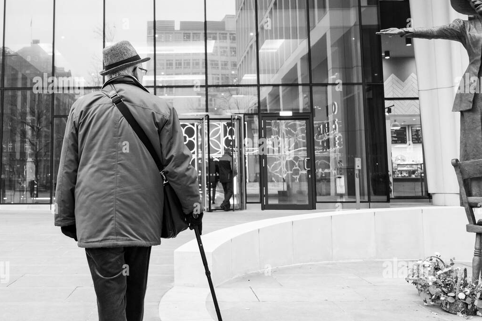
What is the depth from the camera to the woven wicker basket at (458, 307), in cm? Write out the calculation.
Opposite edges: (440, 304), (476, 310)
Real size parallel to the image plane ≈ 32.3 cm
Apparent size = √((476 − 440)² + (310 − 304)²) = 36 px
Focal length ≈ 470 px
Distance from the camera = focal length × real size ÷ apparent size = 470 × 32.3 ÷ 36 = 421.7 cm
